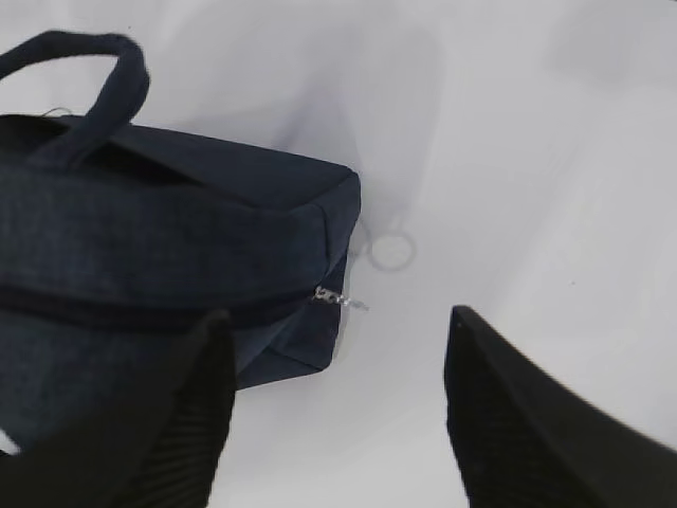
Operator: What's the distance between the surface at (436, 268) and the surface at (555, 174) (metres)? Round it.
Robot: 0.09 metres
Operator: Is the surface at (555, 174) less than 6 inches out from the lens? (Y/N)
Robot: N
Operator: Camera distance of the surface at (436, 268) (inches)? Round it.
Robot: 12 inches
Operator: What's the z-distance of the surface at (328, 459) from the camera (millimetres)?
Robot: 318 millimetres
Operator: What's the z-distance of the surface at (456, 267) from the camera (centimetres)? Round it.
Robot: 31 centimetres
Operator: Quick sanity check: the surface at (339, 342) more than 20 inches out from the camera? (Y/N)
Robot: N
